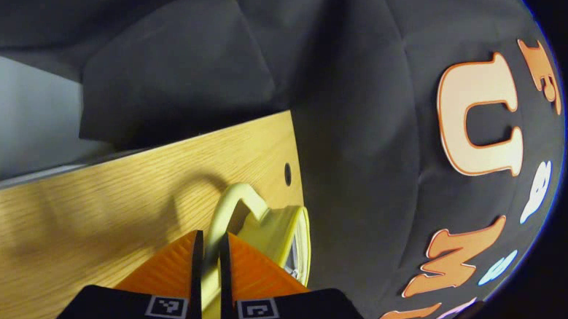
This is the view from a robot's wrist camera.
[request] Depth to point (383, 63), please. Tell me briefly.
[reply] From where the picture was taken, point (383, 63) is about 51.5 cm away.
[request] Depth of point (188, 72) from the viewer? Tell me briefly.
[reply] The distance between the lens and point (188, 72) is 58.2 cm.
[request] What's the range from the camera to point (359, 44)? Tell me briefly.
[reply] Point (359, 44) is at a depth of 51.7 cm.
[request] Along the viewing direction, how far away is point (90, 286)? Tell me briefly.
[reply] Looking through the camera, point (90, 286) is about 5.4 cm away.
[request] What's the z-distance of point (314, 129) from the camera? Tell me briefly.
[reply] From the lens, point (314, 129) is about 65.3 cm away.
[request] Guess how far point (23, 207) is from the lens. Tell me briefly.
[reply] The estimated depth of point (23, 207) from the camera is 5.9 cm.
